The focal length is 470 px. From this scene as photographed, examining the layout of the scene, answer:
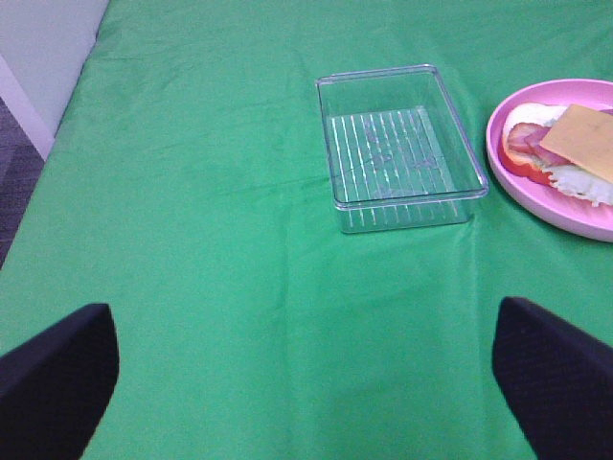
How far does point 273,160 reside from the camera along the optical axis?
1.671 ft

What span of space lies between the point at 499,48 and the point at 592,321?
1.244ft

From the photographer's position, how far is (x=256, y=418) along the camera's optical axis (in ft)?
1.130

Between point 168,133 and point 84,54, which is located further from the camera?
point 84,54

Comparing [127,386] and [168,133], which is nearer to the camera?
[127,386]

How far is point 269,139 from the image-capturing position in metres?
0.530

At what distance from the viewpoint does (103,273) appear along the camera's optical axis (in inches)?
16.97

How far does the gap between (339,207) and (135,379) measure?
0.211 m

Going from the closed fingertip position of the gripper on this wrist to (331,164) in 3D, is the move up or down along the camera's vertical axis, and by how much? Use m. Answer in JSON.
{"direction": "up", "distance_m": 0.073}

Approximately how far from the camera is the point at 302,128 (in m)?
0.538

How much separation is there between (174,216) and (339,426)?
0.250 metres

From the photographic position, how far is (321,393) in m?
0.353

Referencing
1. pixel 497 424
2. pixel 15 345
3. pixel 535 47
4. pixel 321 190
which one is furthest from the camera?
pixel 535 47

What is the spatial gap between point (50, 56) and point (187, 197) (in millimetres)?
263

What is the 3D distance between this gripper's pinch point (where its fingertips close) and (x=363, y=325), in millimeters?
275

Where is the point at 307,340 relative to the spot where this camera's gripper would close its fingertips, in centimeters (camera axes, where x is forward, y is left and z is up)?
(25.8, -0.3, -7.4)

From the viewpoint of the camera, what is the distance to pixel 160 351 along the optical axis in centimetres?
38.2

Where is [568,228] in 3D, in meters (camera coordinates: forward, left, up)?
(0.413, -0.228, -0.017)

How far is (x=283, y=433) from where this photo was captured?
1.106 ft

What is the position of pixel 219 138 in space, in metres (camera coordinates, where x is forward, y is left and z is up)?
(0.537, 0.096, 0.080)

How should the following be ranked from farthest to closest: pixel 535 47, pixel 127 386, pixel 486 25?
pixel 486 25, pixel 535 47, pixel 127 386

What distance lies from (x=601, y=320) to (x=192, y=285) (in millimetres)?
335

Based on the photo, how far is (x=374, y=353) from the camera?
369 mm

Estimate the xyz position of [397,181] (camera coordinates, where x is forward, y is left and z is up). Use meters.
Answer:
(0.479, -0.094, 0.028)

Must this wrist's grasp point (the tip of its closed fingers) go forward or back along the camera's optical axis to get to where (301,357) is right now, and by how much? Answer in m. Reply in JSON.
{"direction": "forward", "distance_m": 0.250}

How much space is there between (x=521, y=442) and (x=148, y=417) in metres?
0.263

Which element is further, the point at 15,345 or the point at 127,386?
the point at 15,345
